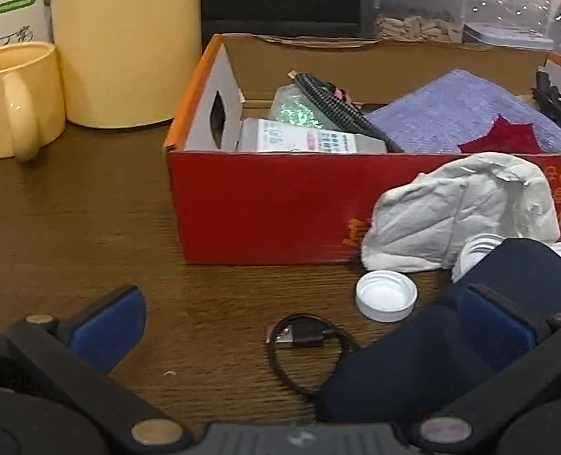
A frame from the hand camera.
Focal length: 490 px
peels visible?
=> nope
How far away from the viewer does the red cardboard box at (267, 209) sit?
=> It's about 24.0 cm away.
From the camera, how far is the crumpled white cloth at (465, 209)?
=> 22.6 cm from the camera.
